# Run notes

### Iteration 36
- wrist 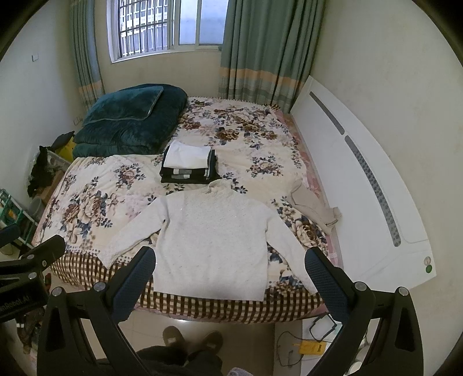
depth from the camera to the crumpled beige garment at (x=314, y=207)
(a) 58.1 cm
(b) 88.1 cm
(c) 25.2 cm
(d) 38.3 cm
b

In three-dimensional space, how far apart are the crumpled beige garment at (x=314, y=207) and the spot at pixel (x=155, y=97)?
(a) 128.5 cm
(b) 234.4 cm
a


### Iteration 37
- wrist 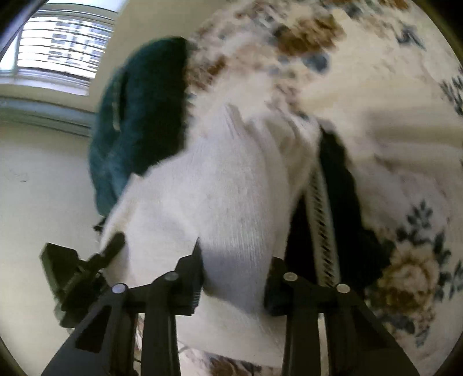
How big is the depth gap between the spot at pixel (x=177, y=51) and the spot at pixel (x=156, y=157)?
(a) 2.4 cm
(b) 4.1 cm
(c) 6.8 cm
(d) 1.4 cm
c

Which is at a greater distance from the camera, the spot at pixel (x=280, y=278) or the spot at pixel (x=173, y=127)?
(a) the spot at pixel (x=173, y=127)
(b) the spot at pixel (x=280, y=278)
a

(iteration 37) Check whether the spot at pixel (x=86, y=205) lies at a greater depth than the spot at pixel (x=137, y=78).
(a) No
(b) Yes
b

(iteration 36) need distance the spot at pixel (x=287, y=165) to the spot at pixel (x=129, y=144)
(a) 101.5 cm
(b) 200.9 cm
a

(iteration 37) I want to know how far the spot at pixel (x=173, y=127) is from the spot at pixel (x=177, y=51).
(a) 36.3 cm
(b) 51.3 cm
a

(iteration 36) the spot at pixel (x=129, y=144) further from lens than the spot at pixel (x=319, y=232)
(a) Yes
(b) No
a

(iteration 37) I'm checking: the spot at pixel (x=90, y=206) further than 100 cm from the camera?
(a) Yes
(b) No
a

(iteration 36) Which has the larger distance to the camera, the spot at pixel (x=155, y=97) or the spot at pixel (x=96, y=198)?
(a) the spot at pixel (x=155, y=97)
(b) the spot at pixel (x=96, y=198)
a

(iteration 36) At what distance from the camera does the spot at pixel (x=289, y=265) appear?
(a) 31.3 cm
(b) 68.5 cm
b

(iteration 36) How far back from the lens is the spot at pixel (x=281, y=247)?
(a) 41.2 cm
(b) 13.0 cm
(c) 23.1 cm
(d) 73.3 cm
d

